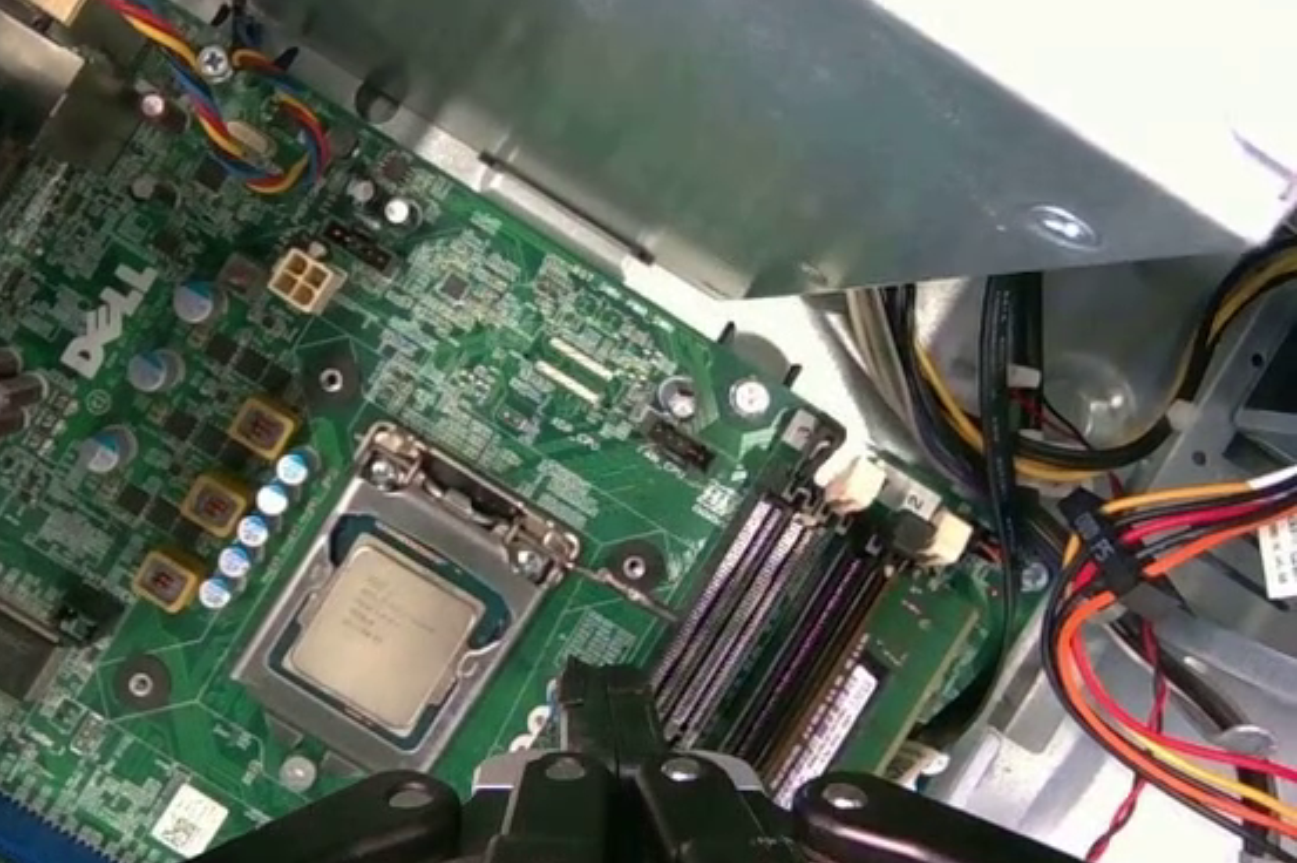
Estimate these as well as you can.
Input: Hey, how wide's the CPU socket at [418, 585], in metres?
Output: 0.045
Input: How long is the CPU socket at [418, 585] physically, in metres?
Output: 0.064
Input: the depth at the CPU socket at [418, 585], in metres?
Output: 0.190
